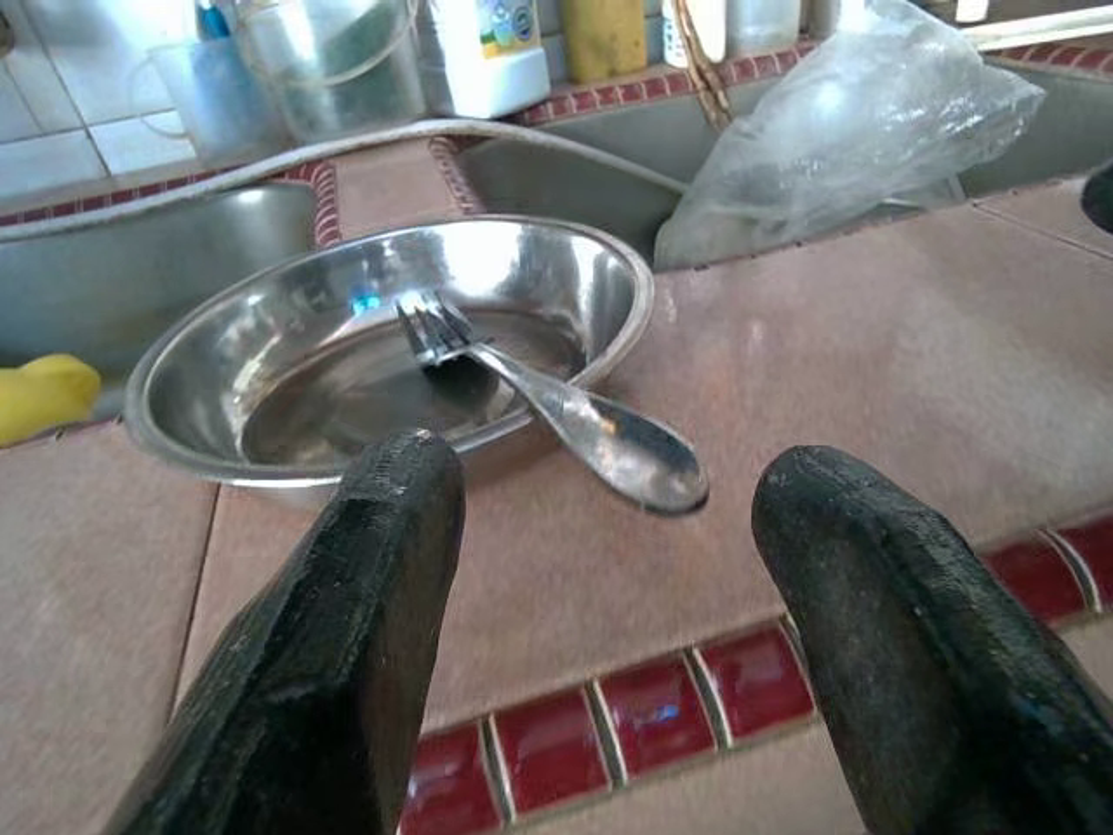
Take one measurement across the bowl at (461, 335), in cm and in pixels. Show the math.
True size ≈ 13.9 cm
Edge pixels: (130, 429), (650, 283)
Size in the image = √((650 − 130)² + (429 − 283)²) = 540 px
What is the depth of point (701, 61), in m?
0.56
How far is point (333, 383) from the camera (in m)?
0.23
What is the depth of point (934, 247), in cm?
25.1
